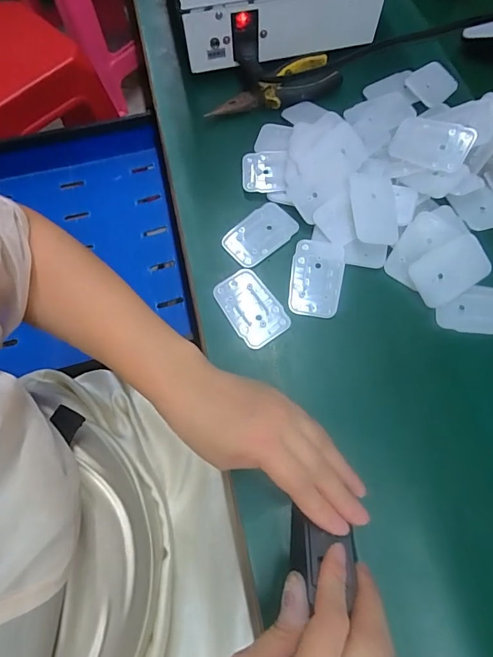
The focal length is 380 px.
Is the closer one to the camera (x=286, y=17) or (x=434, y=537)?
(x=434, y=537)

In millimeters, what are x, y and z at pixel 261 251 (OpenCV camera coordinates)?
(14, -72, 351)

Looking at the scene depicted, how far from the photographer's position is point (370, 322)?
1.082 feet

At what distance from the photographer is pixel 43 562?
204mm

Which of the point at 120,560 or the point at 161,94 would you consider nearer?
the point at 120,560

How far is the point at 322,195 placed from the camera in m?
0.352

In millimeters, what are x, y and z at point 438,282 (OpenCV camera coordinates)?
(167, -40, 327)

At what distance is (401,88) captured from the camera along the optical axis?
402 mm

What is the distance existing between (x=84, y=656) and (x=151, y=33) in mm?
615

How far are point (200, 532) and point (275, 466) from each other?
0.232 metres

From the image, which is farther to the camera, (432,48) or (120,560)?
(432,48)

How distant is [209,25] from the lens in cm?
36.7

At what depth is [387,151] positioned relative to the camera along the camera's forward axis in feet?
1.199

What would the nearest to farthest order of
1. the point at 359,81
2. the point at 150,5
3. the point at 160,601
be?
the point at 160,601 < the point at 359,81 < the point at 150,5

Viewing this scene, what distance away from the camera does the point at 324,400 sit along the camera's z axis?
1.035 ft

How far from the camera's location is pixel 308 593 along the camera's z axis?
0.783 ft

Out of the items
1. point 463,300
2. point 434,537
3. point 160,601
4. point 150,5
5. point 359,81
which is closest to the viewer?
point 434,537

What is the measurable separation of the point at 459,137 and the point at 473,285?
0.455ft

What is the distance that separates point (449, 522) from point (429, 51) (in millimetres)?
478

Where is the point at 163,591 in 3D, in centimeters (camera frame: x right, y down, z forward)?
(-7.6, 24.2, 36.9)

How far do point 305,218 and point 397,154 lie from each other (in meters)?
0.111

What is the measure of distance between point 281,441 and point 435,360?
0.161 meters

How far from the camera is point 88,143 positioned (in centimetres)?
69.8
